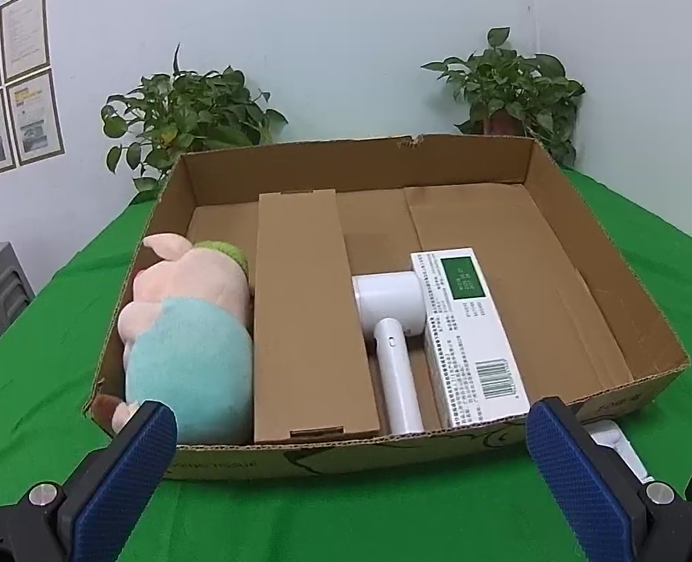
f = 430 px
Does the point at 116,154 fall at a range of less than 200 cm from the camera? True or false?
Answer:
True
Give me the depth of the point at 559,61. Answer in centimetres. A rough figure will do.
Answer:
115 cm
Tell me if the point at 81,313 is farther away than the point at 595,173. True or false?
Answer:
False
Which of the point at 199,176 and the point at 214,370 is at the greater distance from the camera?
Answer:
The point at 199,176
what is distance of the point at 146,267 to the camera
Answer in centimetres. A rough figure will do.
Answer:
38 cm
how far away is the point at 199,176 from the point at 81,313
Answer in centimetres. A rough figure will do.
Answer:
34 cm
